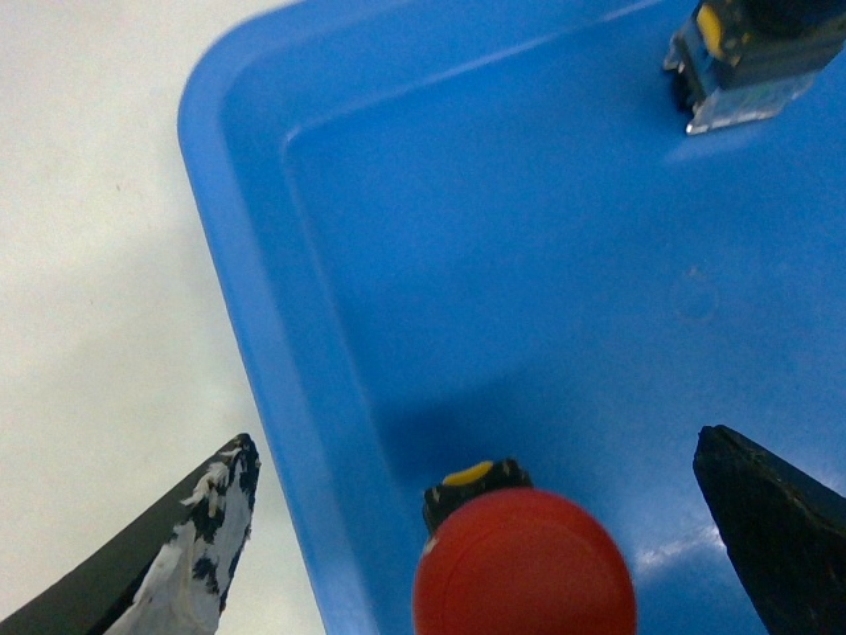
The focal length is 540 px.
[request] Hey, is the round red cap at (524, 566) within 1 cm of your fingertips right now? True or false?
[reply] False
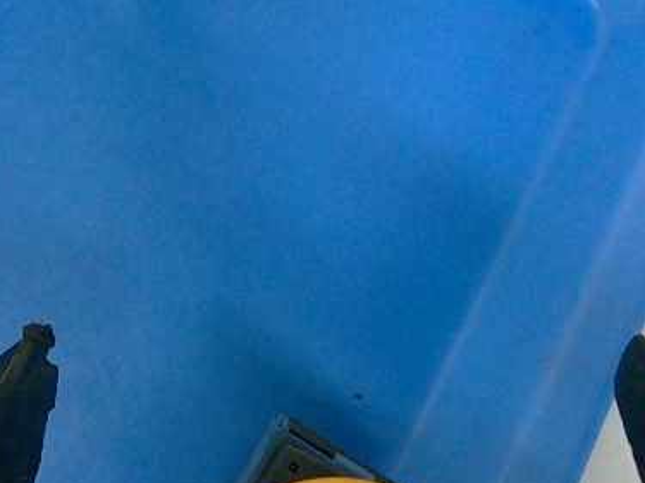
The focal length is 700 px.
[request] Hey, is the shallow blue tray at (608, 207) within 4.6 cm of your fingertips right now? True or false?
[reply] False
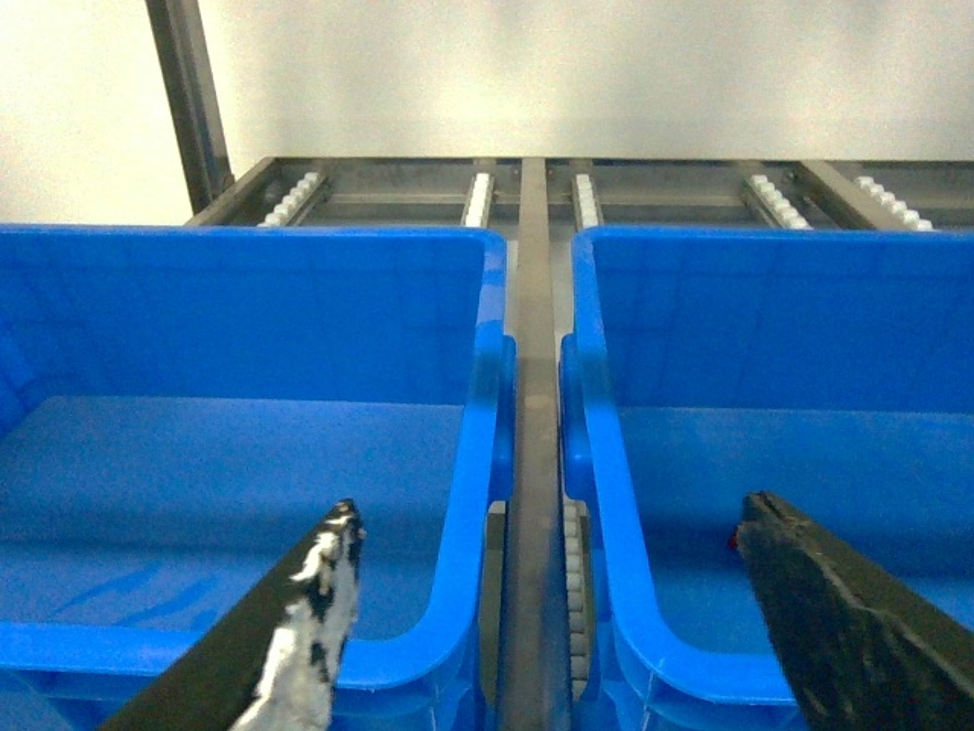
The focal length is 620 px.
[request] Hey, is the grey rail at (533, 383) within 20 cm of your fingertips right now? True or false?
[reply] False
